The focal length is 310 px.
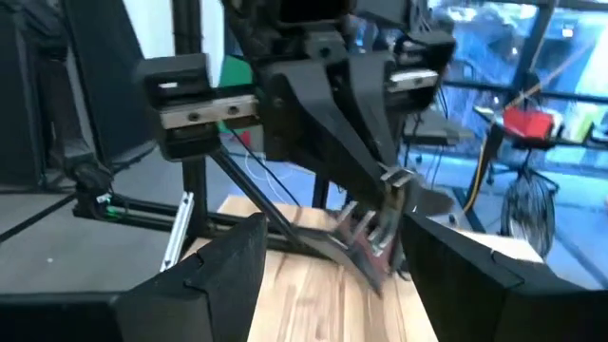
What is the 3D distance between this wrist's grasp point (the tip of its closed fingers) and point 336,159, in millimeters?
45

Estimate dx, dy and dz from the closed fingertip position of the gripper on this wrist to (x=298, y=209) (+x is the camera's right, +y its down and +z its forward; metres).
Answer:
(-0.039, 0.082, 0.681)

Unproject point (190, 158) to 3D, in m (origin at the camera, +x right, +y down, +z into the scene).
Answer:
(-0.069, -0.007, 0.177)

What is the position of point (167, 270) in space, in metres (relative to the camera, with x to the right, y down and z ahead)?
(-0.031, 0.022, 0.066)

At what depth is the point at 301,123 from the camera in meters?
0.157

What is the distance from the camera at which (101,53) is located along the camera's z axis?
244.6cm

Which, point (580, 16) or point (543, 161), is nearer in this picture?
point (580, 16)

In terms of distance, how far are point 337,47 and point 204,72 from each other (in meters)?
0.072

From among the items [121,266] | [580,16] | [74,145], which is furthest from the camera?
[580,16]

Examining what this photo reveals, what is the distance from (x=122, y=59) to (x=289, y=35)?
3.176m

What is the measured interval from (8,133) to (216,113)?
2831 mm

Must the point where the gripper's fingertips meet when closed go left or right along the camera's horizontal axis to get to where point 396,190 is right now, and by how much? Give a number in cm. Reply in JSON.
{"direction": "right", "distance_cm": 2.5}

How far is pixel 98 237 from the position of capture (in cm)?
192.3

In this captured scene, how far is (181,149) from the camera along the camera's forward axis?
17.0 cm

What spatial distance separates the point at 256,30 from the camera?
0.596 feet

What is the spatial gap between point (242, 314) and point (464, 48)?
4000mm

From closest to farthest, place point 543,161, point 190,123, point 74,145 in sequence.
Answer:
1. point 190,123
2. point 74,145
3. point 543,161

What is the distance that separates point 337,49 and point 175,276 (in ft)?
0.472

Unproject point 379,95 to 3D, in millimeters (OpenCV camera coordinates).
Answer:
(36, -39, 160)

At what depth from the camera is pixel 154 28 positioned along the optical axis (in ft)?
9.177

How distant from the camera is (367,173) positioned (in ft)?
0.440

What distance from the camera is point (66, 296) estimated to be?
3.5cm

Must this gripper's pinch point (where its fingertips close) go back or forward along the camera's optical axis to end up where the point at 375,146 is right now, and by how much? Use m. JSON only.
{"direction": "forward", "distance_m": 0.034}

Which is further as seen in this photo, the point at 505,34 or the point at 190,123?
the point at 505,34

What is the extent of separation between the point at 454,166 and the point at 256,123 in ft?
11.562

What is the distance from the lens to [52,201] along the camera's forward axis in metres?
2.207

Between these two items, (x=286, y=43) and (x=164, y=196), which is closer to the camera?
(x=286, y=43)
